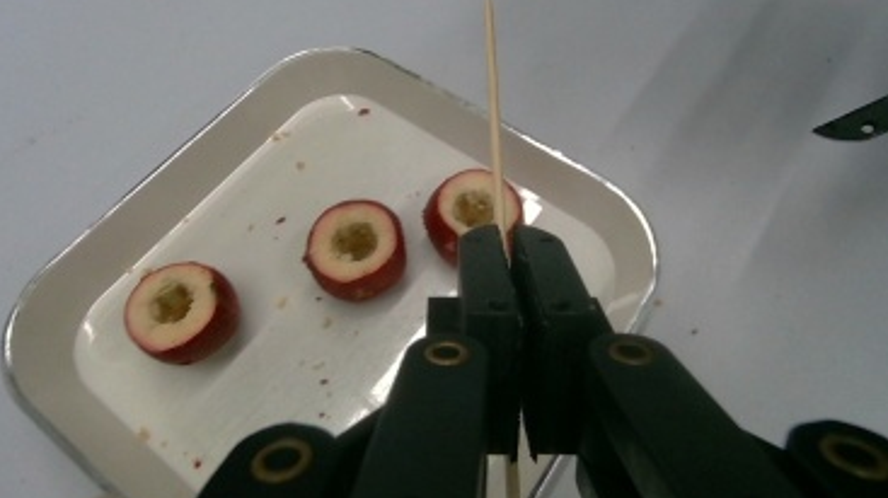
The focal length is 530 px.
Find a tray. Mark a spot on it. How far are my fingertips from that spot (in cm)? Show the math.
Where the fingertips would meet: at (495, 274), depth ≈ 11.4 cm
Tray: at (342, 129), depth ≈ 19.7 cm
Forward = object depth − fingertip depth = 19.7 − 11.4 = 8.3 cm
Right of the fingertips ≈ -5.0 cm
Down from the fingertips ≈ -4.9 cm
Total distance = √(forward² + right² + down²) = √(8.3² + (-5.0)² + (-4.9)²) = 10.9 cm
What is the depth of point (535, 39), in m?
0.221
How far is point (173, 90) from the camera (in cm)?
20.9
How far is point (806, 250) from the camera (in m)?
0.177
